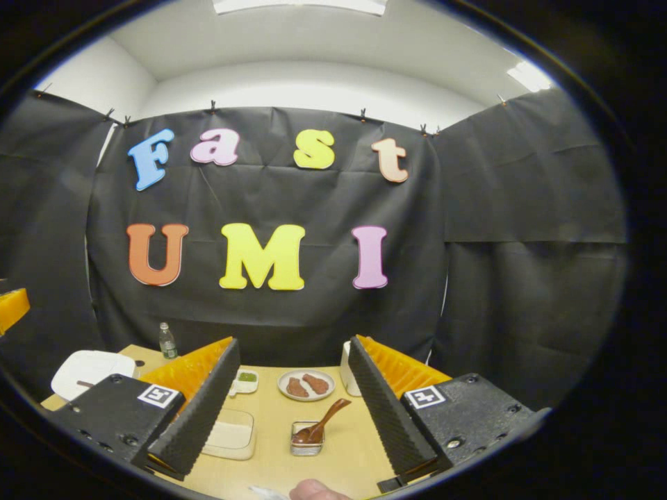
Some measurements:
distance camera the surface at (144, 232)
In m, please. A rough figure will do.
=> Approx. 0.71 m.
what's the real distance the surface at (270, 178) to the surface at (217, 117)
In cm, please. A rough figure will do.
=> Approx. 52 cm.
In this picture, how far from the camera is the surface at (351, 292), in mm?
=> Approx. 948 mm.
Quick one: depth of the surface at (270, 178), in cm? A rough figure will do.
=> Approx. 92 cm.
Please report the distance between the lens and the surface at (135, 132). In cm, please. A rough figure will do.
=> Approx. 65 cm.
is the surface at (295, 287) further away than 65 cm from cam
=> Yes.
